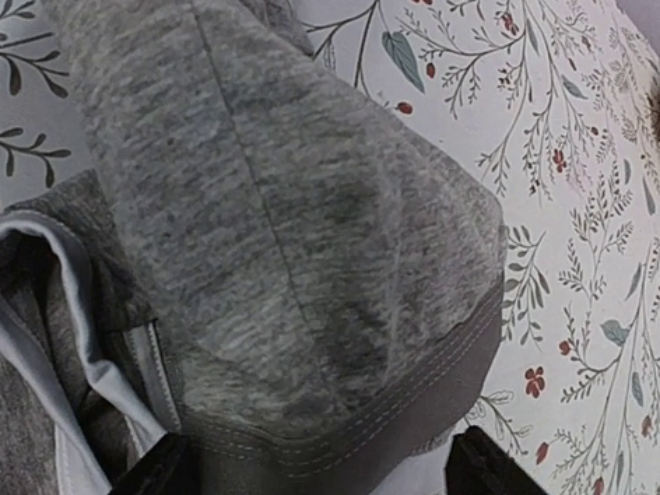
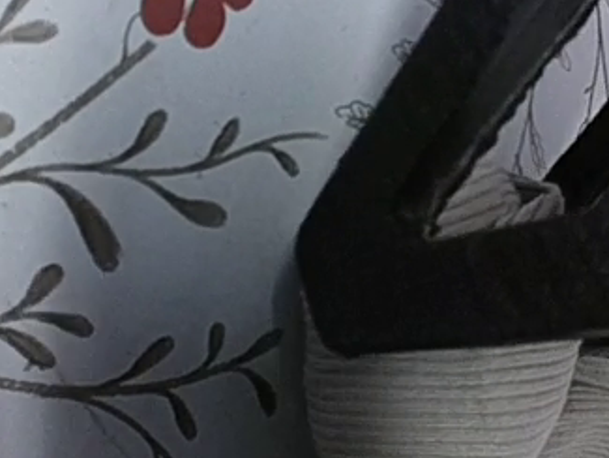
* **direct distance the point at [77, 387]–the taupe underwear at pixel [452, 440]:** 4.8 centimeters
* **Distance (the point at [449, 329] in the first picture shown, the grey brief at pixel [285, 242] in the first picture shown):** 5.1 centimeters
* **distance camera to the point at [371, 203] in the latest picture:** 6.4 centimeters
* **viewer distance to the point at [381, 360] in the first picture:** 9.4 centimeters
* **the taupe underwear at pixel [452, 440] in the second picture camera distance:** 7.5 centimeters
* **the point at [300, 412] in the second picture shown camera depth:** 10.0 centimeters
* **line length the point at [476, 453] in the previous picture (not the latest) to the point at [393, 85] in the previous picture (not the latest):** 16.2 centimeters
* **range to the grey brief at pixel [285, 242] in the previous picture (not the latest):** 8.4 centimeters
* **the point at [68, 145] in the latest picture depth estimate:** 7.7 centimeters
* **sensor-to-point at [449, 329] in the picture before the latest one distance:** 11.3 centimeters
